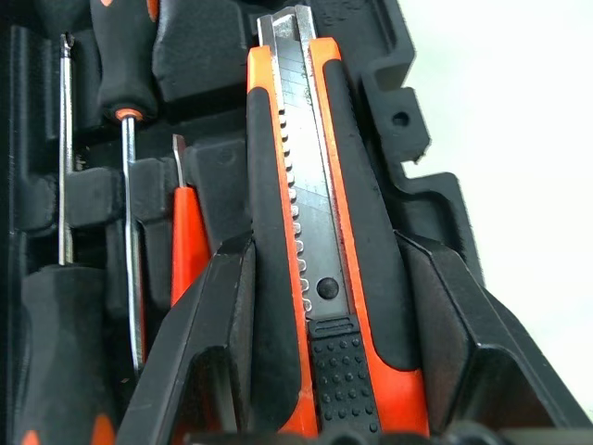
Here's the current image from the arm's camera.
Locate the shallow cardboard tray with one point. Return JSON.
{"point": null}
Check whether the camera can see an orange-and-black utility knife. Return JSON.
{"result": true}
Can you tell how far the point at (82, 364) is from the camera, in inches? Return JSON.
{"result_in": 4.0}
